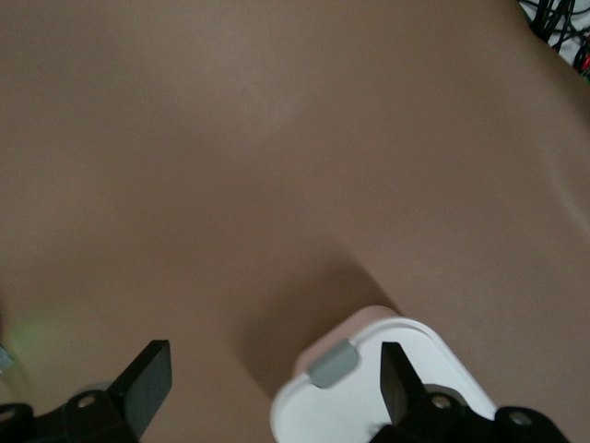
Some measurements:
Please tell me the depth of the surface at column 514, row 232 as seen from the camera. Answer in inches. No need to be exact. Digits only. 22
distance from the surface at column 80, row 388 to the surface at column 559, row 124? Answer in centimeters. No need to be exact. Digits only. 88
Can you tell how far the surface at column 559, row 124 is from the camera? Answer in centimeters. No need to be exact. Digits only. 54
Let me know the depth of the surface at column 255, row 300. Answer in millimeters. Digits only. 574
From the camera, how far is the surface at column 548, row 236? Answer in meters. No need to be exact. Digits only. 0.56
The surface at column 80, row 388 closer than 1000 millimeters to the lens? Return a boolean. True
